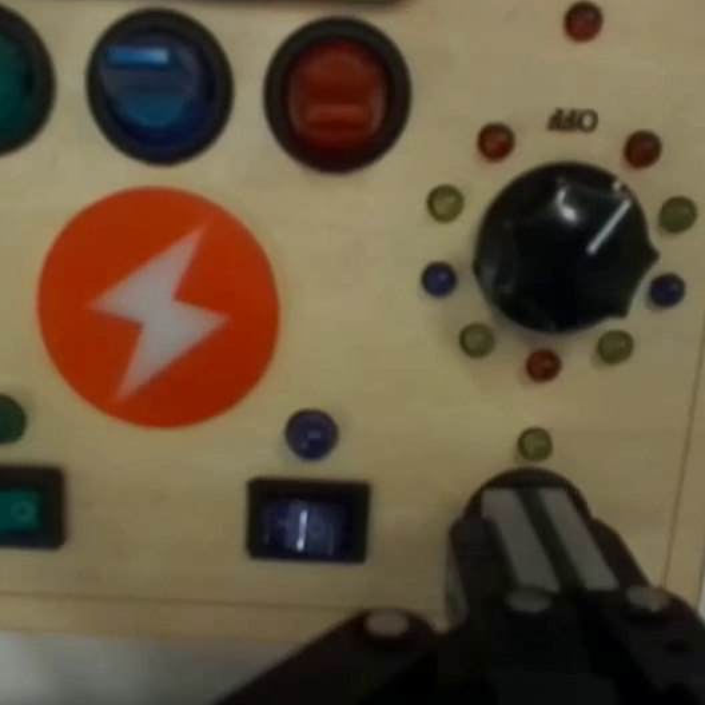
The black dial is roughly 26 mm across.
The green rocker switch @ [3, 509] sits 168 mm from the camera.
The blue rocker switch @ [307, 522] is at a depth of 167 mm.
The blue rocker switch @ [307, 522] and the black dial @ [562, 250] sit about 61 mm from each other.
